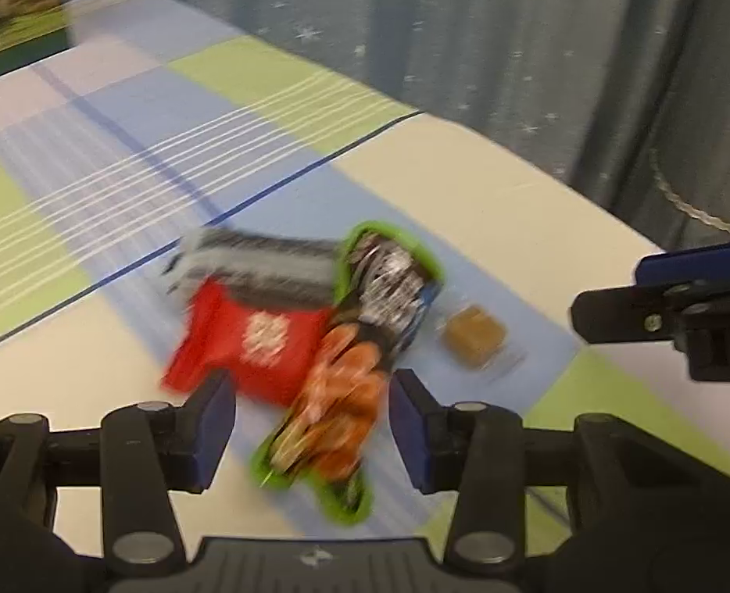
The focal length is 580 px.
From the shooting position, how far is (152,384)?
218 millimetres

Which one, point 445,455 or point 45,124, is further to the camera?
point 45,124

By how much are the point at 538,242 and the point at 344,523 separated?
0.595 ft

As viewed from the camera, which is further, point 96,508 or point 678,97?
point 678,97

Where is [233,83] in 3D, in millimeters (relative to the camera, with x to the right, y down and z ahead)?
(-91, -149, 382)

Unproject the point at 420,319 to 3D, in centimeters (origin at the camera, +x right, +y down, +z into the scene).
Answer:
(2.2, 0.9, 23.3)

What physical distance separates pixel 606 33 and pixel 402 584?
105.3 centimetres

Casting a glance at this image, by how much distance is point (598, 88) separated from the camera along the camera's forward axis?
0.968 metres

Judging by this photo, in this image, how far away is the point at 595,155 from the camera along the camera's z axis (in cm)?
127.5

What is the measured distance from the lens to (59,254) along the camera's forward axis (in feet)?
0.842

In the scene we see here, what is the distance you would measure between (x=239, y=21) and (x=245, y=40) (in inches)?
11.51

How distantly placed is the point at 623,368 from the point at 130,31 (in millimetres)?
458

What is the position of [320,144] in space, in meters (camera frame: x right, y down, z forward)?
(-0.026, -0.091, 0.339)

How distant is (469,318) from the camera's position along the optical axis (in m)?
0.245

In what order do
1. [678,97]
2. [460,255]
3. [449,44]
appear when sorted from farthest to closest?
[678,97], [449,44], [460,255]

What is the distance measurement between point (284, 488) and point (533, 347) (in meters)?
0.125

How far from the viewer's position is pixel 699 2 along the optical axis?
93.1cm

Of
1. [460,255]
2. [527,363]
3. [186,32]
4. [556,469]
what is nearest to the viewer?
[556,469]

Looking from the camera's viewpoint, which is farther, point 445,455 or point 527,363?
point 527,363

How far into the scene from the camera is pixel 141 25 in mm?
450

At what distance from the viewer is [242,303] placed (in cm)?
21.7

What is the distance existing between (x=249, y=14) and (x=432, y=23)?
361mm

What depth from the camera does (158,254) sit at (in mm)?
265
